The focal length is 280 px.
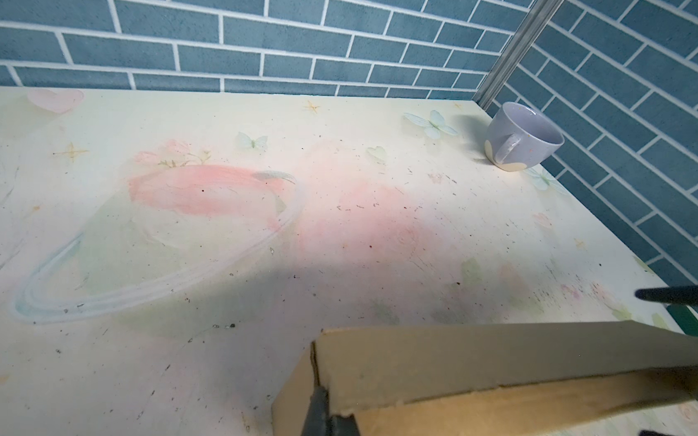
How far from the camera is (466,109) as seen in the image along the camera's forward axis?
694 mm

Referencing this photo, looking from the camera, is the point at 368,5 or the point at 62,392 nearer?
the point at 62,392

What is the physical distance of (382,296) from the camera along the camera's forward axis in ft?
0.989

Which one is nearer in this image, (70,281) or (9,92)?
(70,281)

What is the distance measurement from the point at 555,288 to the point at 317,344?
42.2 centimetres

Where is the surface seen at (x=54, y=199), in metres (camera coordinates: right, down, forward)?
(-0.283, -0.018, 0.247)

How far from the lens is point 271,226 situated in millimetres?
309

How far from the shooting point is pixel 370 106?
55.5 cm

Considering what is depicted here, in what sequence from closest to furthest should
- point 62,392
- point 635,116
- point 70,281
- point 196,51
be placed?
point 62,392, point 70,281, point 196,51, point 635,116

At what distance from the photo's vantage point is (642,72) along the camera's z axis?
0.557 metres

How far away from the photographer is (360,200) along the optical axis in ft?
1.258

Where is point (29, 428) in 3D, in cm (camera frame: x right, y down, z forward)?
(-20.5, 12.5, 15.3)

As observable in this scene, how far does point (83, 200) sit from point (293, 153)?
0.240m

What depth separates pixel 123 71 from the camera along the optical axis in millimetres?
384

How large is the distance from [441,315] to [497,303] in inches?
3.44

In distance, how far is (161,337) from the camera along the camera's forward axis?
208 millimetres

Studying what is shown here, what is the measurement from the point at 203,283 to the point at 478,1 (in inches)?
26.55
